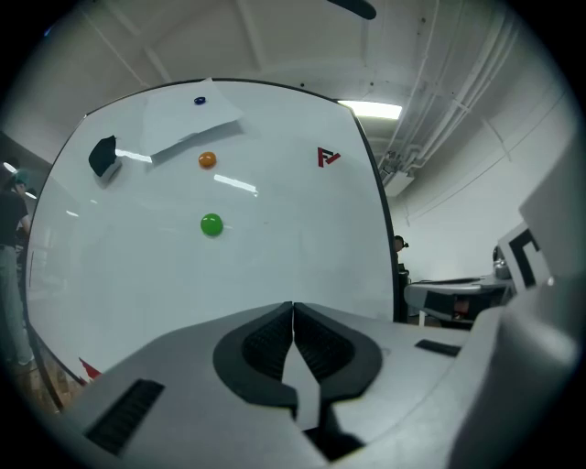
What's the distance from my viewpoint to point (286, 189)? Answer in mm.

230

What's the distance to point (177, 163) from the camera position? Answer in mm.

187

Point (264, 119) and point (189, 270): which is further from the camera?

point (264, 119)

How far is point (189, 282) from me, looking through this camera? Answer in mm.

157

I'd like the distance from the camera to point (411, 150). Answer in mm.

1935

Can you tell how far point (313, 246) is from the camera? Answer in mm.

218

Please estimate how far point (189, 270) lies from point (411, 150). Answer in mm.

3421

